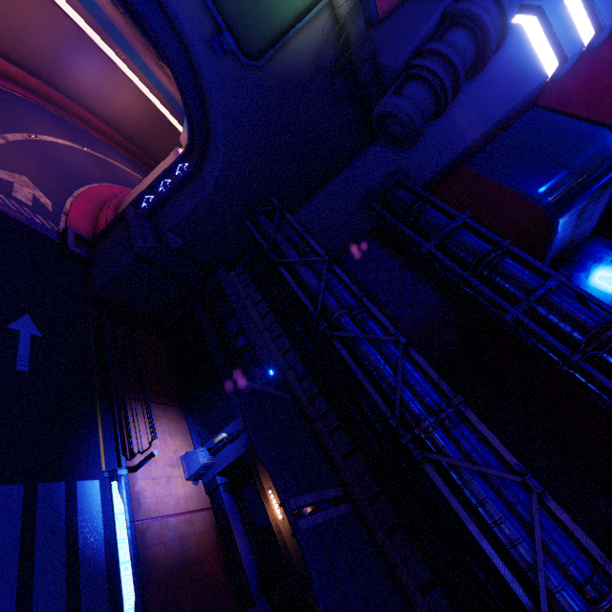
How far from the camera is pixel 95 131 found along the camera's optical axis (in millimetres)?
38375

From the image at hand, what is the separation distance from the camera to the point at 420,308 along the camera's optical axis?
52.2 ft

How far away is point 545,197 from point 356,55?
39.9 feet

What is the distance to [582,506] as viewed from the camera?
1581 cm

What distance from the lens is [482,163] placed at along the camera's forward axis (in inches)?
736

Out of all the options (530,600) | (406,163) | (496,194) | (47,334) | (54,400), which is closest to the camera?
(530,600)

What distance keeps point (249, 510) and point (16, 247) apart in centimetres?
1604

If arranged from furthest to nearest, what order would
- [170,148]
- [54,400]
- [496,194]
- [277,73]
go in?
[170,148] → [496,194] → [277,73] → [54,400]

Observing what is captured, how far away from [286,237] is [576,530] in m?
15.1

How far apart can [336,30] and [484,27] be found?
267 inches

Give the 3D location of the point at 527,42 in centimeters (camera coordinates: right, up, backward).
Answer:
(1263, 1503, -1745)

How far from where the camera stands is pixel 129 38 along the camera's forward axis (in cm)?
3075

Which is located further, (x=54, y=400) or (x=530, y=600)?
(x=54, y=400)

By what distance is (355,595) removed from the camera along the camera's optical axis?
278 inches

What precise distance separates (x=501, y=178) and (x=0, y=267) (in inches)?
997

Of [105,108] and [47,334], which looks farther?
[105,108]

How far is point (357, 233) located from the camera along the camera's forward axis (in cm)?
1928

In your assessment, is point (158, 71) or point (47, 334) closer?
point (47, 334)

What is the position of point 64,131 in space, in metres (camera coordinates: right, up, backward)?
(-23.68, 17.12, -30.02)

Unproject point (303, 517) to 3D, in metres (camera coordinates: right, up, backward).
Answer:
(-0.06, -5.23, -7.56)

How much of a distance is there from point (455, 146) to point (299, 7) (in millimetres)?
11483

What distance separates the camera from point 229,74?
512 inches

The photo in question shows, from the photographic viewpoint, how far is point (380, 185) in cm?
1870
